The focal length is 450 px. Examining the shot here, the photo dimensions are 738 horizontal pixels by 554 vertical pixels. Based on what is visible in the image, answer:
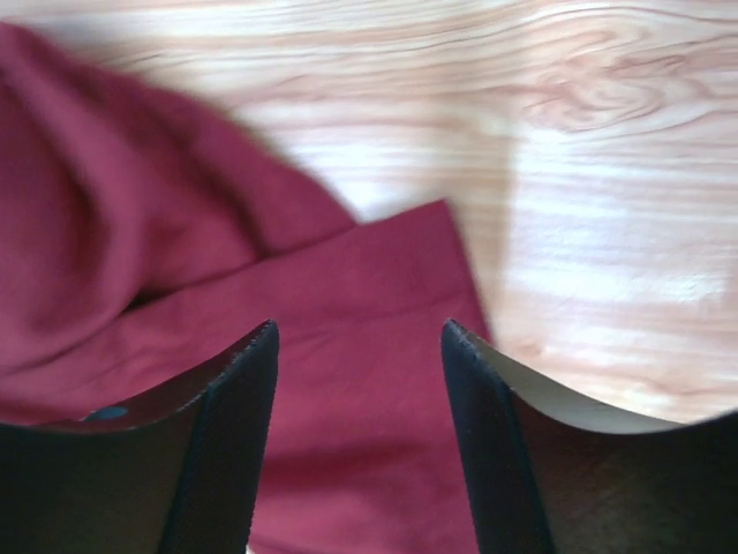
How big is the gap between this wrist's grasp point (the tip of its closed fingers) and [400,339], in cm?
5.6

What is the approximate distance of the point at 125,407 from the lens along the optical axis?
81 millimetres

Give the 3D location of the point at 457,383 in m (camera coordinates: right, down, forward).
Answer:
(0.026, 0.030, 0.124)

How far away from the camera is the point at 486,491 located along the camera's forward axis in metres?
0.10

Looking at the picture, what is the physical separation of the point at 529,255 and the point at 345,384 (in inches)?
3.86

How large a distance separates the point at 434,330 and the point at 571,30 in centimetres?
12.6

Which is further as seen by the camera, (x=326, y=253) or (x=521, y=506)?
(x=326, y=253)

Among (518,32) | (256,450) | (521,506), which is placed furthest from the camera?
(518,32)

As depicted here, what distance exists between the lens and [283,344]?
20.8cm

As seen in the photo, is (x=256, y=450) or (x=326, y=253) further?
(x=326, y=253)

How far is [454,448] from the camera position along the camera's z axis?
20.2 centimetres

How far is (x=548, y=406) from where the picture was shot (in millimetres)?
80

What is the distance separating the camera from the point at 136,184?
165mm

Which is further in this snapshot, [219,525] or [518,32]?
[518,32]

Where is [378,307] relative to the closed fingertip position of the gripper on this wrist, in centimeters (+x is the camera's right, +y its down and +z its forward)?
(0.8, -0.6, 5.1)

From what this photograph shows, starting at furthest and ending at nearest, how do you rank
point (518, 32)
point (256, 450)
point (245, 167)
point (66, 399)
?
point (66, 399) > point (245, 167) > point (518, 32) > point (256, 450)

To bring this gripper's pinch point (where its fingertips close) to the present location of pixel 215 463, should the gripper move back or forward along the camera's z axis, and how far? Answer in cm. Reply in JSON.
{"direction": "back", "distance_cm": 6.4}

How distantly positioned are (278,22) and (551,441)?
0.18 meters

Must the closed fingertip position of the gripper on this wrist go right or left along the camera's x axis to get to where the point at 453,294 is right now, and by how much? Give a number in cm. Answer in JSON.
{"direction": "right", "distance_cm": 4.0}

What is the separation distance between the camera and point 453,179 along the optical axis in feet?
0.59

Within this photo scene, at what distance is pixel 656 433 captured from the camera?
4.1 centimetres

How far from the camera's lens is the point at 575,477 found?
5.6 centimetres

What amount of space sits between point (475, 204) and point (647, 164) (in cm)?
6.3

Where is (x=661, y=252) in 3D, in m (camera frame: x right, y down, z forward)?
(0.114, -0.009, 0.169)

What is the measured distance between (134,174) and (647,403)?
226 millimetres

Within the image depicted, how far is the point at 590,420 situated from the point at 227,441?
6.9 centimetres

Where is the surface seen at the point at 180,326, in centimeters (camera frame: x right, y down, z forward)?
(-8.3, 2.3, 20.2)
